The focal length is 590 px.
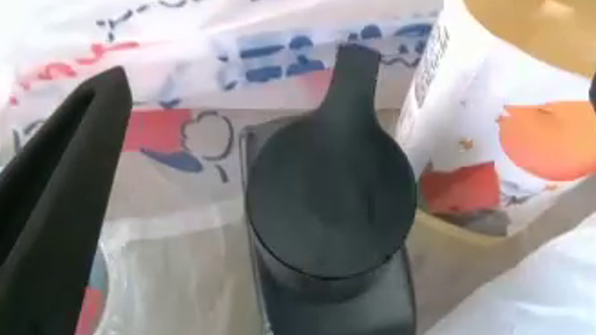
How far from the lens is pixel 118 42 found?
203 mm

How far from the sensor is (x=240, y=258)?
8.91 inches

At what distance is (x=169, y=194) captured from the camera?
231 millimetres

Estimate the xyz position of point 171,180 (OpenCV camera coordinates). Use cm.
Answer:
(-4.9, 0.4, 23.2)

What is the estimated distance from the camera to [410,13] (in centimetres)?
22.6

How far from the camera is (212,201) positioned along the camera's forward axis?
23.1 centimetres

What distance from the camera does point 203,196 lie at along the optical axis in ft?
0.758

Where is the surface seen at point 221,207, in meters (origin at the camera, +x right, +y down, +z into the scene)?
(-0.029, 0.015, 0.230)

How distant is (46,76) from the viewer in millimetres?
200

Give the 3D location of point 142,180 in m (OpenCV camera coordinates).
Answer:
(-0.060, 0.004, 0.231)

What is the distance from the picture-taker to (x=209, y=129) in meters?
0.236

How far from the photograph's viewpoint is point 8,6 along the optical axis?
18.8 cm
